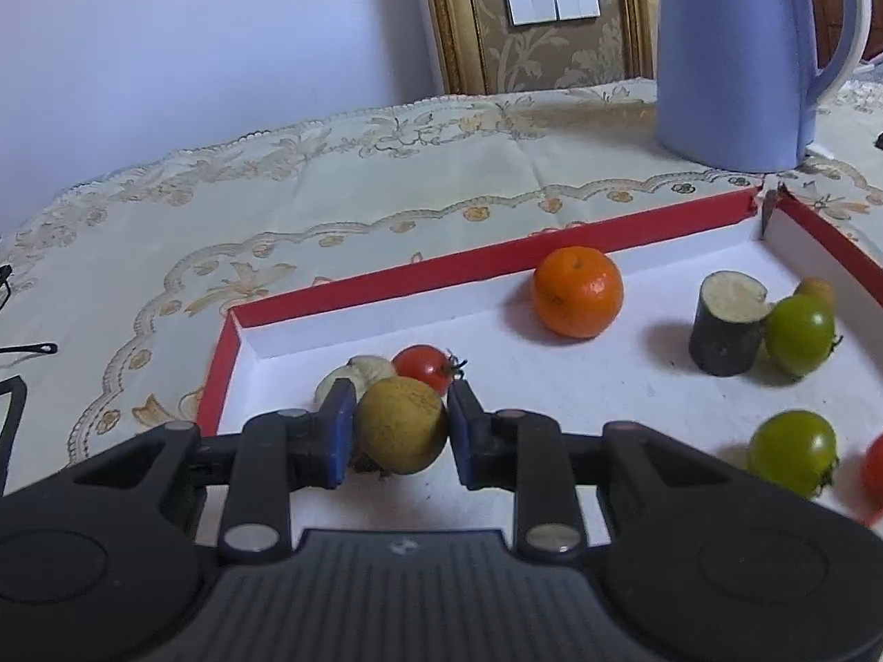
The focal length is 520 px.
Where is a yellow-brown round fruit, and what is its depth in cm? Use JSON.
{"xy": [401, 415], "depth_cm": 13.5}
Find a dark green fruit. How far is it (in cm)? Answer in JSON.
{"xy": [799, 331], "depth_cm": 16.7}
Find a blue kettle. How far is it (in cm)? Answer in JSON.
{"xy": [742, 81], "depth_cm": 31.1}
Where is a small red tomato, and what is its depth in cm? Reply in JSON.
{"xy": [423, 363], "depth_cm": 20.8}
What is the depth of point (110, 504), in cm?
6.1
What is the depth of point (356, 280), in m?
0.256
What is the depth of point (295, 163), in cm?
51.8
